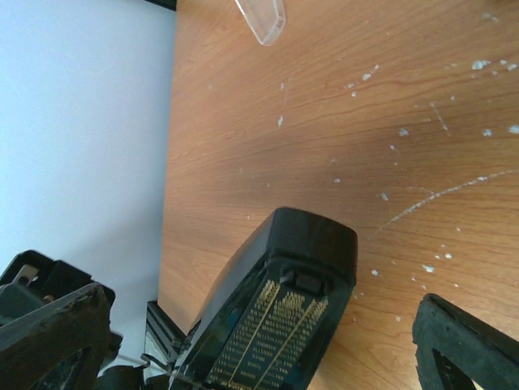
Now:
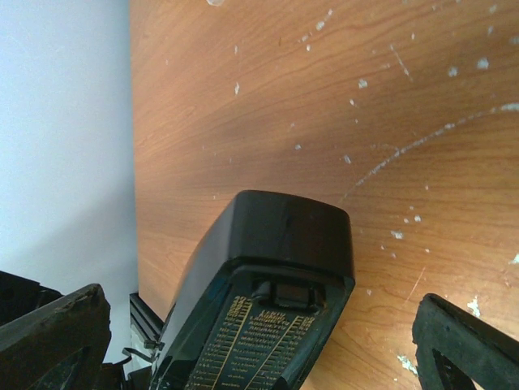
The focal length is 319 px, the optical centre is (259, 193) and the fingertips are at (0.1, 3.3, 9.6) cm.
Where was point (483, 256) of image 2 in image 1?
[509, 295]
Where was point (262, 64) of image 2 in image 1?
[307, 102]
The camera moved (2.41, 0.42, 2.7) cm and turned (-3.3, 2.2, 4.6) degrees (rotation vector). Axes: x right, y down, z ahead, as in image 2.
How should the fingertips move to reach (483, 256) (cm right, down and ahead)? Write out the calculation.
Same point in image 1: (509, 295)
Lens distortion: small
Corrected for the turn = (509, 295) rotated by (3.3, -2.2, -4.6) degrees = (493, 254)
Disparity in x = 493 - 483 = 10 px
Pixels from centre = 493 - 259 = 234 px
Depth = (focal length · move right - pixels from centre · move ahead) / disparity = (319 · 2.41 - 234 · 2.7) / 10 = (768.79 - 631.8) / 10 = 136.99 / 10 = 13.7 cm
Right of the camera ≈ 9.8 cm
Down from the camera ≈ 2.7 cm
Offset = (right, down, depth) - fingertips = (9.8, 2.7, 13.7) - (0.1, 3.3, 9.6) = (9.7, -0.6, 4.1) cm
Is that point where the fingertips would close? no
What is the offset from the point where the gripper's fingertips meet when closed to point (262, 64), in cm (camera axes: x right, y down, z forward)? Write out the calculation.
Same point in image 1: (307, 102)
Lens distortion: small
Corrected for the turn = (307, 102) rotated by (3.3, -2.2, -4.6) degrees = (287, 79)
Disparity in x = 287 - 262 = 25 px
Pixels from centre = 287 - 259 = 28 px
Depth = (focal length · move right - pixels from centre · move ahead) / disparity = (319 · 2.41 - 28 · 2.7) / 25 = (768.79 - 75.6) / 25 = 693.19 / 25 = 27.7 cm
Right of the camera = (x - centre x) · depth / focal length = (262 - 259) · 27.7 / 319 = 0.3 cm
Down from the camera = (y - centre y) · depth / focal length = (64 - 193) · 27.7 / 319 = -11.2 cm
Offset = (right, down, depth) - fingertips = (0.3, -11.2, 27.7) - (0.1, 3.3, 9.6) = (0.2, -14.5, 18.1) cm
Is that point where the fingertips would close? no
